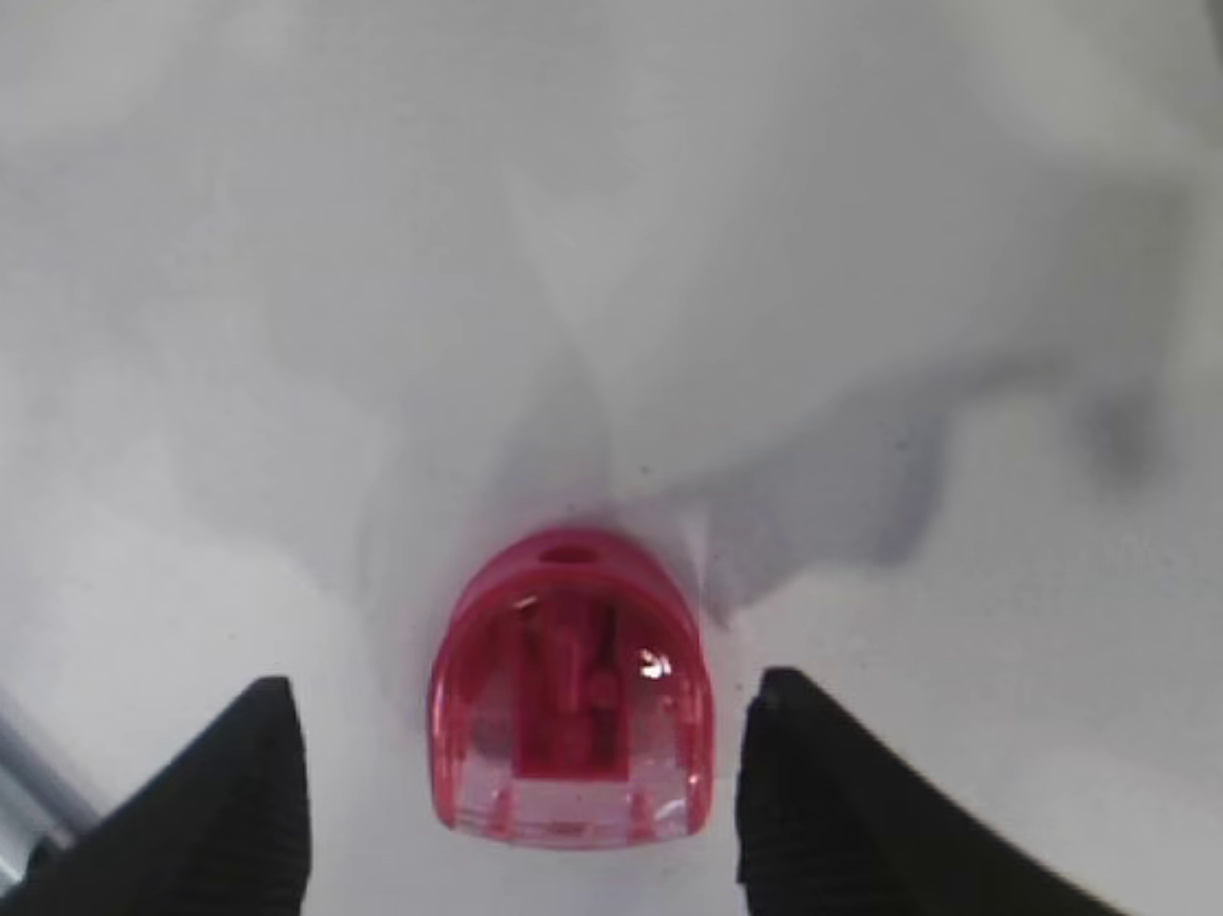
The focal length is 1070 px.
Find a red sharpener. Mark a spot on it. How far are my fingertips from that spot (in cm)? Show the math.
Where the fingertips would meet: pixel (516, 702), depth ≈ 12.1 cm
Red sharpener: pixel (568, 689), depth ≈ 13.4 cm
Ahead = object depth - fingertip depth = 13.4 - 12.1 = 1.3 cm
Right of the fingertips ≈ 0.6 cm
Down from the fingertips ≈ 0.1 cm
Straight-line distance = sqrt(ahead^2 + right^2 + down^2) = sqrt(1.3^2 + 0.6^2 + 0.1^2) = 1.4 cm
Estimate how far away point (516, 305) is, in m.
0.139
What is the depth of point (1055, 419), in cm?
13.8
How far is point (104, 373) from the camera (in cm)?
14.5
